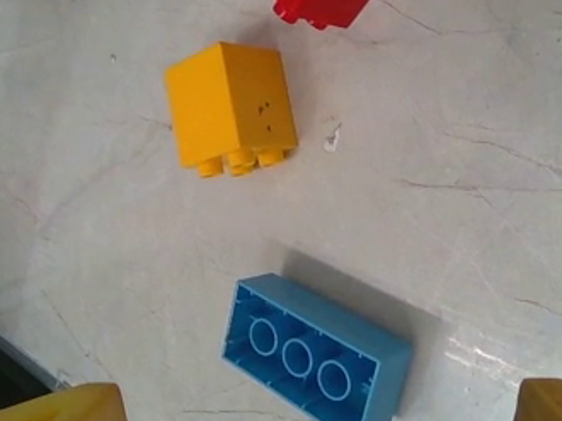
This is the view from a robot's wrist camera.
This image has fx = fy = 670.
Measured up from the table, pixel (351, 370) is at 2.2 cm.
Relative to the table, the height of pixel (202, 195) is 0.0 cm.
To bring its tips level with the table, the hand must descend 12.3 cm.
